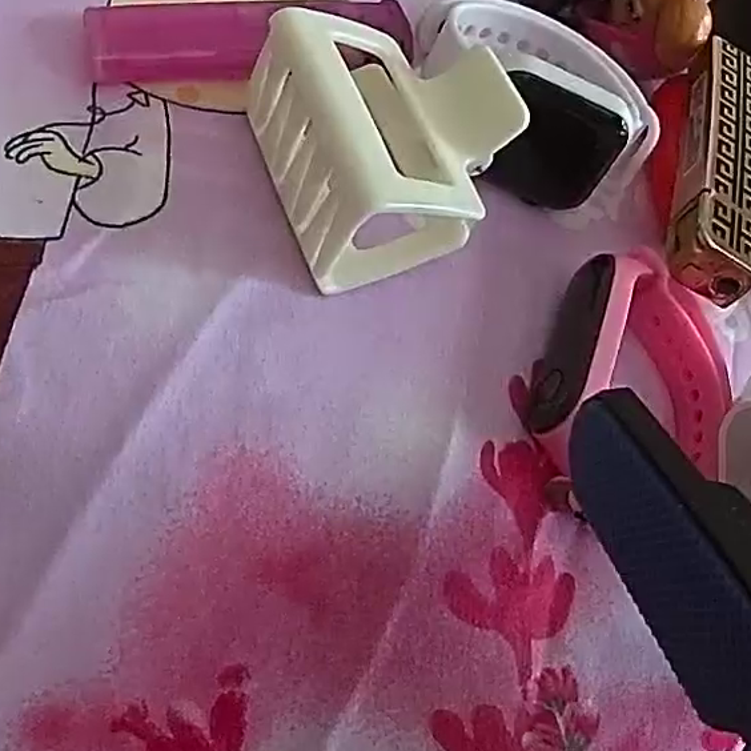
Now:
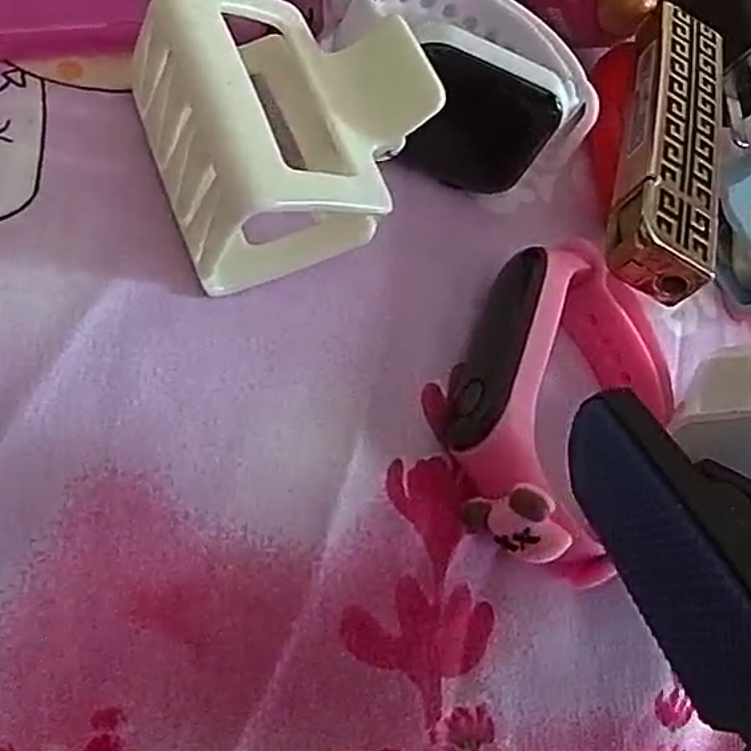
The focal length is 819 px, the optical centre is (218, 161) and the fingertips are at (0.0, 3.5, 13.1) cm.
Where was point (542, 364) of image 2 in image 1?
[612, 360]
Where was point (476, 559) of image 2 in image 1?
[559, 534]
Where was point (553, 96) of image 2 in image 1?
[619, 119]
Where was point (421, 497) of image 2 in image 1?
[511, 475]
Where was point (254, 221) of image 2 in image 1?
[367, 225]
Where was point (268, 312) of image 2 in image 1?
[376, 309]
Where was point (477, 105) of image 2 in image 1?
[549, 130]
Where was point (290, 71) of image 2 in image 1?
[391, 94]
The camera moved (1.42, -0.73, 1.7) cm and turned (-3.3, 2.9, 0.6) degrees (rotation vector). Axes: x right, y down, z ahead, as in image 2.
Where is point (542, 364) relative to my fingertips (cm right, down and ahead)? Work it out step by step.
In image 1: (612, 360)
Lens distortion: large, but it mostly cancels out here
Corrected for the turn = (612, 360) rotated by (3.3, -2.9, -0.6) degrees = (560, 303)
Disparity in y = 303 - 364 = -61 px
Pixels from centre = 303 - 161 = 142 px
Depth = (focal length * move down - pixels from centre * move ahead) / disparity = (819 * (-0.73) - 142 * 1.7) / (-61) = (-597.87 - 241.4) / (-61) = -839.27 / (-61) = 13.8 cm
Right of the camera ~ 5.9 cm
Down from the camera ~ 3.7 cm
Offset = (right, down, depth) - fingertips = (5.9, 3.7, 13.8) - (0.0, 3.5, 13.1) = (5.9, 0.2, 0.7) cm
Between the fingers? no
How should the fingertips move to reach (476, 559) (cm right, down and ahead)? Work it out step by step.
In image 1: (559, 534)
Lens distortion: large, but it mostly cancels out here
Corrected for the turn = (559, 534) rotated by (3.3, -2.9, -0.6) degrees = (507, 469)
Disparity in y = 469 - 559 = -90 px
Pixels from centre = 469 - 161 = 308 px
Depth = (focal length * move down - pixels from centre * move ahead) / disparity = (819 * (-0.73) - 308 * 1.7) / (-90) = (-597.87 - 523.6) / (-90) = -1121.47 / (-90) = 12.5 cm
Right of the camera ~ 4.4 cm
Down from the camera ~ 6.9 cm
Offset = (right, down, depth) - fingertips = (4.4, 6.9, 12.5) - (0.0, 3.5, 13.1) = (4.4, 3.4, -0.6) cm
Between the fingers? no
